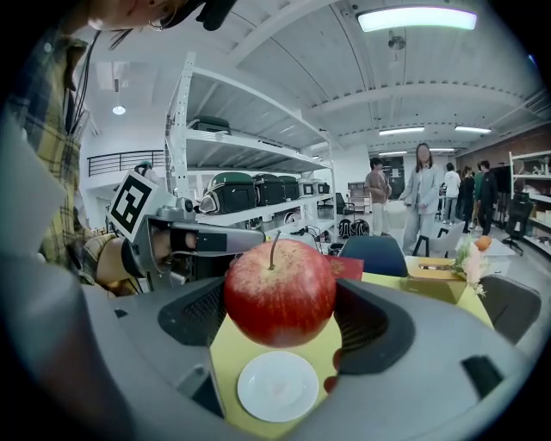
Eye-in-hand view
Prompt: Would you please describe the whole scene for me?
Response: This is a wide, fisheye view of a bright indoor workspace with a white ceiling and long ceiling lights. A gripper holds a piece of fruit above a table in the foreground. Behind it are tall shelves with dark cases, and several people are standing further back in the room.

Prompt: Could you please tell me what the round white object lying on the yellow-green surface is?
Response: It is a white plate.

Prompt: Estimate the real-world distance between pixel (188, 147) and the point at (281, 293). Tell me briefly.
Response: Around 2.6 feet.

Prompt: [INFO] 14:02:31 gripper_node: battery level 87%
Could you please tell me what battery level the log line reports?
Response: The battery level is 87%.

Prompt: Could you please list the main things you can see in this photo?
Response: I can see an apple, a white plate, a yellow-green table, chairs, metal shelves holding dark cases, flowers and several people.

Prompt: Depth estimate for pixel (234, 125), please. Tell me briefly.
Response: 3.7 feet or so.

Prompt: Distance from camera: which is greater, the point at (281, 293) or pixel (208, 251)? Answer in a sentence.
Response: Pixel (208, 251), it's more distant.

